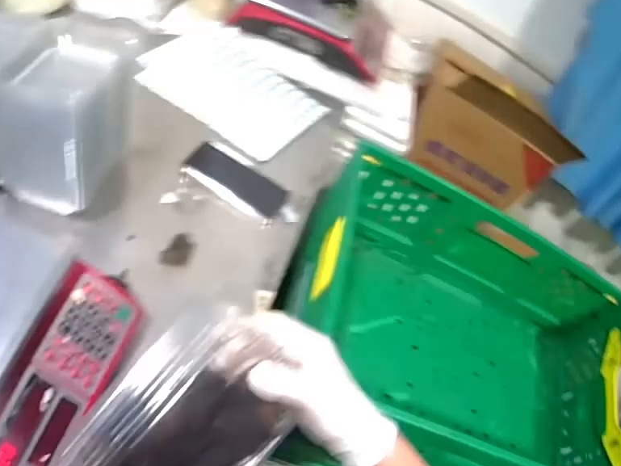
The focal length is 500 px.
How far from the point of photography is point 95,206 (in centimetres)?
61.9

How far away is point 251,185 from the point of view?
2.457 ft

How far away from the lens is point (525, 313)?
3.002ft

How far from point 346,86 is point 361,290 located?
0.404 m

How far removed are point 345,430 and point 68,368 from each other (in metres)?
0.300

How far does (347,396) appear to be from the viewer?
345 millimetres

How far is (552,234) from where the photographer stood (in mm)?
1488

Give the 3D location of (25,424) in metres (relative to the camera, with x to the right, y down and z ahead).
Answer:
(-0.275, 0.186, 0.402)

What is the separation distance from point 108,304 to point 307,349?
277 mm

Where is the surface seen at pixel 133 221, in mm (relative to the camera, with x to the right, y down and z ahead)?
(-235, -18, 639)

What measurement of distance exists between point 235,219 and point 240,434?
415 mm

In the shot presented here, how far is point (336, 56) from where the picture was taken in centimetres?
93.2

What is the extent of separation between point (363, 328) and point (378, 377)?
0.081 meters

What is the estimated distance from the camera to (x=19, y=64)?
1.600 feet

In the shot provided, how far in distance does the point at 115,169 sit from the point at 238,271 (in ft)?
0.725

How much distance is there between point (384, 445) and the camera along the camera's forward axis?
347mm

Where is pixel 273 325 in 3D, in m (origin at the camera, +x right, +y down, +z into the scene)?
(-0.026, 0.066, 0.351)

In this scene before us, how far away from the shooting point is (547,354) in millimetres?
892
